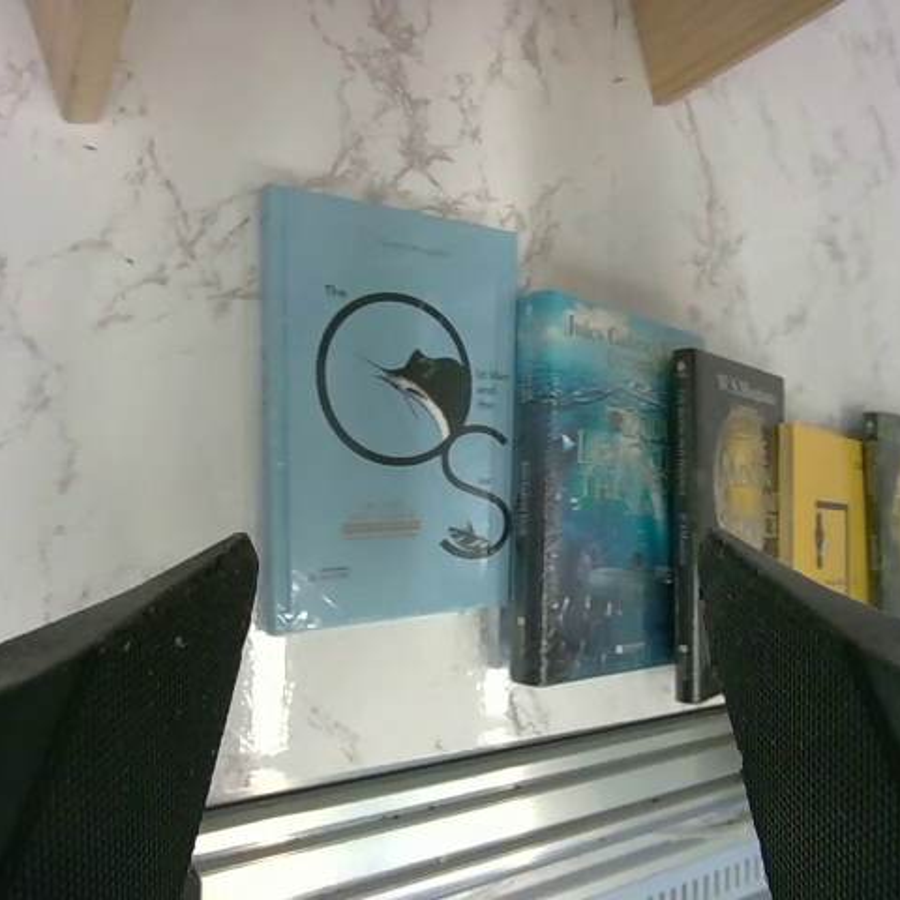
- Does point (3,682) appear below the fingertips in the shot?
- Yes.
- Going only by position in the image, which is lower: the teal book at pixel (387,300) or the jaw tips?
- The jaw tips.
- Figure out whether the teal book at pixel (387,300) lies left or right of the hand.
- Left.
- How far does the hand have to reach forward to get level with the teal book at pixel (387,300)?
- Approximately 0.223 m.
